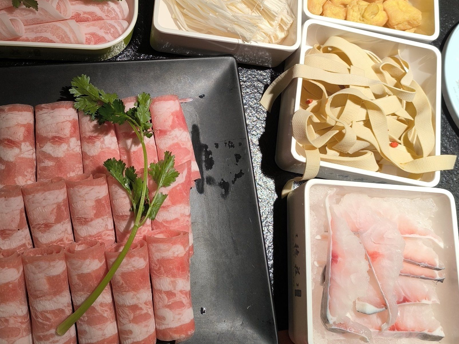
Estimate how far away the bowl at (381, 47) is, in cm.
51.1
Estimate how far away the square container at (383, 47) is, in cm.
51.1
